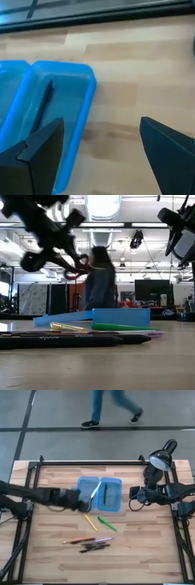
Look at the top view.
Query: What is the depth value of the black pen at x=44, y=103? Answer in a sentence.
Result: The black pen at x=44, y=103 is at a depth of 0.335m.
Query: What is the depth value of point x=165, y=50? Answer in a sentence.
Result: Point x=165, y=50 is at a depth of 0.312m.
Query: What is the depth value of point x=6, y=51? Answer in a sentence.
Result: Point x=6, y=51 is at a depth of 0.439m.
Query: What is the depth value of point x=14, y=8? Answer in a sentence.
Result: Point x=14, y=8 is at a depth of 2.077m.
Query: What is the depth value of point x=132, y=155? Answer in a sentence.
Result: Point x=132, y=155 is at a depth of 0.264m.
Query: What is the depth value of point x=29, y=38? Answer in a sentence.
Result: Point x=29, y=38 is at a depth of 0.430m.
